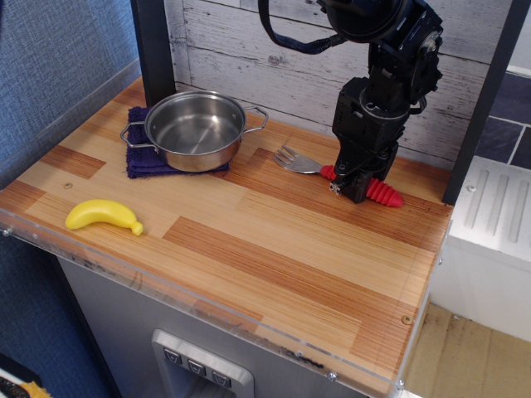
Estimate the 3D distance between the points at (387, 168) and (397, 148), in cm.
2.4
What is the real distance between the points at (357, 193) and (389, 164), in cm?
4.9
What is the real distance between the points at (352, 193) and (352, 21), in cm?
21.0
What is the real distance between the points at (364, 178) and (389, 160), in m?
0.045
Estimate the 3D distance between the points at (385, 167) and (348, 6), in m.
0.239
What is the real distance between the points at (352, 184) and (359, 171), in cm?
1.7
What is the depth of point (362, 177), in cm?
43.0
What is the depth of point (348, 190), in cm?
46.9
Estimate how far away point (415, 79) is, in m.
0.355
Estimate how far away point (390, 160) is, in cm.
46.3
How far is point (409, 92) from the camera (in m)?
0.371
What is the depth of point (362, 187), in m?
0.441
